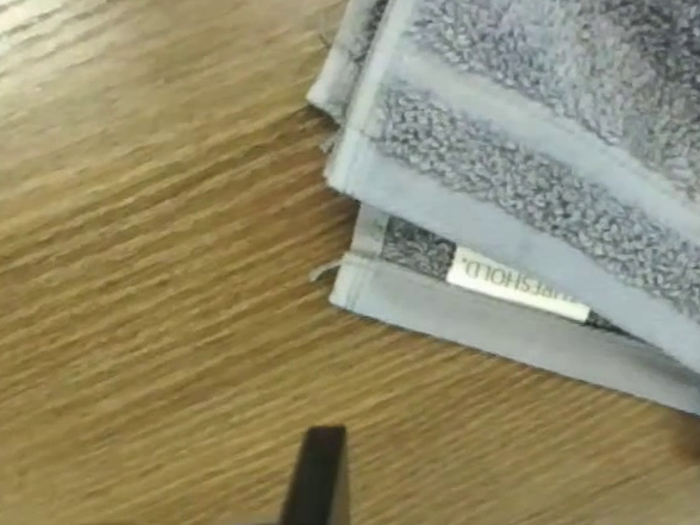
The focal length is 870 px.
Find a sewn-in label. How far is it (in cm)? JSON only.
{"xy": [518, 280], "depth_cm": 23.3}
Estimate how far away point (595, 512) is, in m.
0.26
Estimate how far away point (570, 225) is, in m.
0.22
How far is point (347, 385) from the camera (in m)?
0.24
